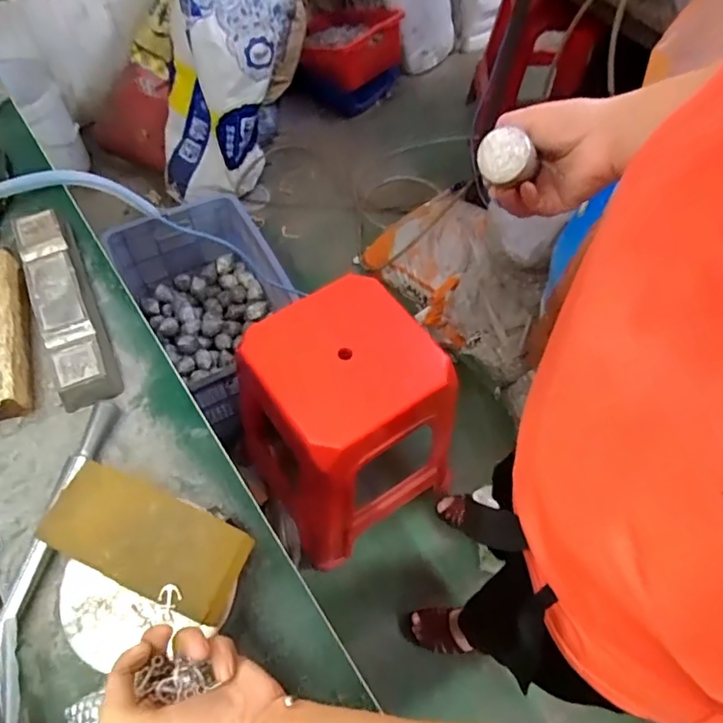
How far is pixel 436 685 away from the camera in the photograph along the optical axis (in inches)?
38.89

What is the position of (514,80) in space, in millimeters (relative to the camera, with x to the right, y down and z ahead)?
(404, -738, 1521)

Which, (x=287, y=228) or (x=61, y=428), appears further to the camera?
(x=287, y=228)

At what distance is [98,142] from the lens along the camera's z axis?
165.9 centimetres

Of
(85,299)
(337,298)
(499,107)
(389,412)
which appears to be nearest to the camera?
(85,299)

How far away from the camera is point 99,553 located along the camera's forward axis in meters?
0.379

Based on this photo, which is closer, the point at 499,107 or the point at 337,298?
the point at 337,298

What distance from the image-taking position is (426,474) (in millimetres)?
1068

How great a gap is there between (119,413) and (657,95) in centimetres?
51.1

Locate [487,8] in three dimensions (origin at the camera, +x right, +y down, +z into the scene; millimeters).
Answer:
(376, -1055, 1745)

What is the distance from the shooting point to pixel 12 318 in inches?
20.70

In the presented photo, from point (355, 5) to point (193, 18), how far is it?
60.0 cm

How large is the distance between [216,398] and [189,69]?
0.847 m

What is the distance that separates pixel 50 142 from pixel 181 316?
2.158 ft

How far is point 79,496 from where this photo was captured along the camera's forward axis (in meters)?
0.404

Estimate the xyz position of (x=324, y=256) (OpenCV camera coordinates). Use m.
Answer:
(-0.110, -0.294, 1.571)

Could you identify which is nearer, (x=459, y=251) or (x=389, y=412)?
(x=389, y=412)

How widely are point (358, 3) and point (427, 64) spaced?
0.326 meters

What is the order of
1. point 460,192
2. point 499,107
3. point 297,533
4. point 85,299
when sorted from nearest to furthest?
point 85,299 < point 297,533 < point 460,192 < point 499,107

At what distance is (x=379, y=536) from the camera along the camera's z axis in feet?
3.838

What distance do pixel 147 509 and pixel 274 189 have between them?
1.445 metres

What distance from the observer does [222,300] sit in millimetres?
1427

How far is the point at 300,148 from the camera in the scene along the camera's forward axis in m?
1.720
